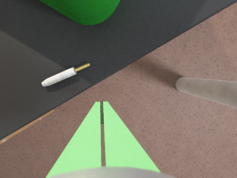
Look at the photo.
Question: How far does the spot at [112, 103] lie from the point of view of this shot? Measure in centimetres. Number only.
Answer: 99.0

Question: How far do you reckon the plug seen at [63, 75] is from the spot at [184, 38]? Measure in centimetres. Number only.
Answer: 95.1

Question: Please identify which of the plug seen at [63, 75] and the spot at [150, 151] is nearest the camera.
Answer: plug seen at [63, 75]

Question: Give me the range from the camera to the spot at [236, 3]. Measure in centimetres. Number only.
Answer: 93.3

